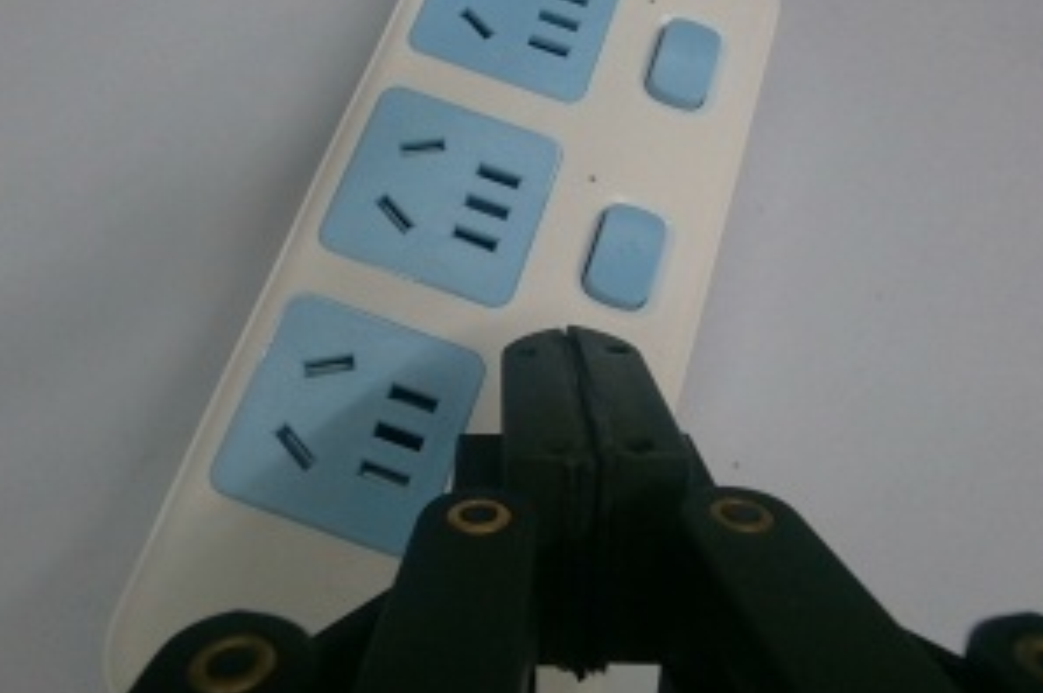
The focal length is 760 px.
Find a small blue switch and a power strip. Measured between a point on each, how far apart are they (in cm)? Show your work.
Small blue switch: at (624, 257), depth: about 13.2 cm
Power strip: at (516, 208), depth: about 13.3 cm
Offset in the image plane: about 2.1 cm
Depth offset = 13.3 - 13.2 = 0.1 cm
Straight-line distance = sqrt(offset in the image plane^2 + depth offset^2) = sqrt(2.1^2 + 0.1^2) = 2.1 cm
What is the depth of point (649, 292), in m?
0.132
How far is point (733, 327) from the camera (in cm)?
16.3
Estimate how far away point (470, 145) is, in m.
0.135
